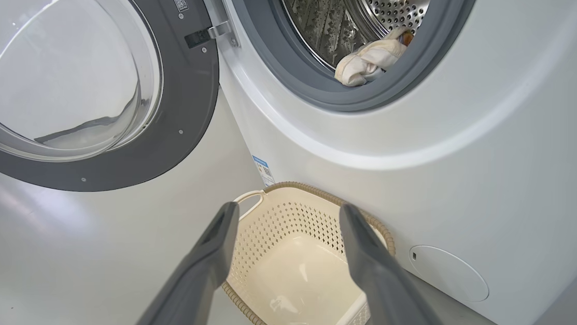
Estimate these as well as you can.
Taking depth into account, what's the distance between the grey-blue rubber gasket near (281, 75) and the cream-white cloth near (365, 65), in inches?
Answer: Approx. 4.8 in
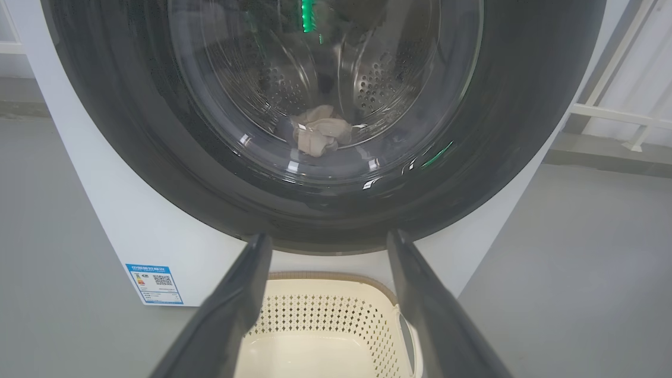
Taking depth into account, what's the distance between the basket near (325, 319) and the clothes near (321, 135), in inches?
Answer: Approx. 12.6 in
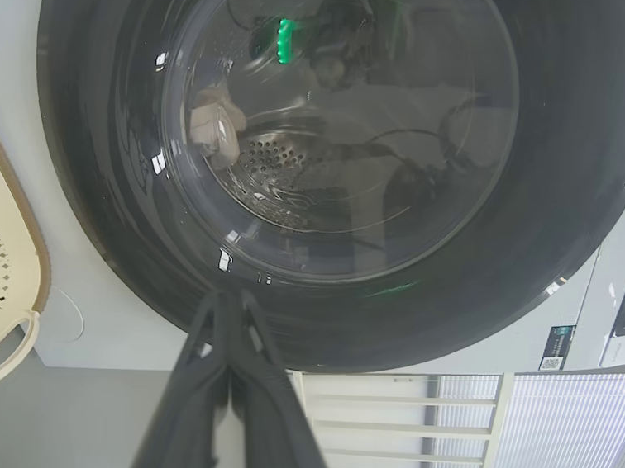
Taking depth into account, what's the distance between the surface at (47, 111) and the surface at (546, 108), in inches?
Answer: Approx. 15.5 in
